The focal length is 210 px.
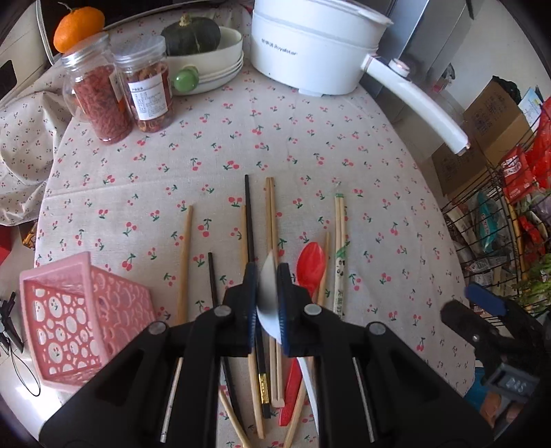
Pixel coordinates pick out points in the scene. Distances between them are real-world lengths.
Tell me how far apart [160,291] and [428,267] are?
31.2cm

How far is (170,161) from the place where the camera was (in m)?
0.219

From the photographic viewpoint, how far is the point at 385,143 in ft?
0.962

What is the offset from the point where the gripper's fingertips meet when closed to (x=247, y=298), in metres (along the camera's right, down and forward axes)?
(-0.008, -0.001, -0.047)

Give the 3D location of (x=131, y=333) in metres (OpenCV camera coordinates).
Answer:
(-0.086, 0.075, 0.099)

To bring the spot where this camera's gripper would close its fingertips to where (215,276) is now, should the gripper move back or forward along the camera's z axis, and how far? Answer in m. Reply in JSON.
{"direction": "forward", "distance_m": 0.050}

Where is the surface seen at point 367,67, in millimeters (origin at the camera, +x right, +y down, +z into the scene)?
(157, -232, 240)

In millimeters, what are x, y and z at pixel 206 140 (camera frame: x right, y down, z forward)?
(-72, -93, 239)

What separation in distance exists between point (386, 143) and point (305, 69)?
0.174 m

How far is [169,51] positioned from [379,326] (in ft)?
1.124

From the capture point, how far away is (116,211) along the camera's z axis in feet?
0.610

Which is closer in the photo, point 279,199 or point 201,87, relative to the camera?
point 279,199

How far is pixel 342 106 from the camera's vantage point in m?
0.311

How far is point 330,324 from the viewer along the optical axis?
0.216ft

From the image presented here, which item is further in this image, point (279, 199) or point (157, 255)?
point (279, 199)

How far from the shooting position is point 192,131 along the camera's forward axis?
0.790 feet

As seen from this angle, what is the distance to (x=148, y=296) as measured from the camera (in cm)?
15.7

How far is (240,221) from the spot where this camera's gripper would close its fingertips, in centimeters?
8.5

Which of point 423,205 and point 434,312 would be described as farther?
point 423,205

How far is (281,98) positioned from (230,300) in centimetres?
30.4

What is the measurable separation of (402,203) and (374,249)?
9.2 cm

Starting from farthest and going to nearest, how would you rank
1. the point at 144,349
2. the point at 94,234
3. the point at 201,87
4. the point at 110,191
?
the point at 201,87
the point at 110,191
the point at 94,234
the point at 144,349

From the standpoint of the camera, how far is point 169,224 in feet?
0.631

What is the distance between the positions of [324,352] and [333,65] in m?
0.335

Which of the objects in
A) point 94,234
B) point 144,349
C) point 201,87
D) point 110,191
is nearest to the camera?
point 144,349

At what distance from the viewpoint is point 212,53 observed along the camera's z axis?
207mm

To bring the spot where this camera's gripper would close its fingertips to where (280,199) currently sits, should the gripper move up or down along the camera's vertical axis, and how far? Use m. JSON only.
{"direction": "up", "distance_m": 0.052}
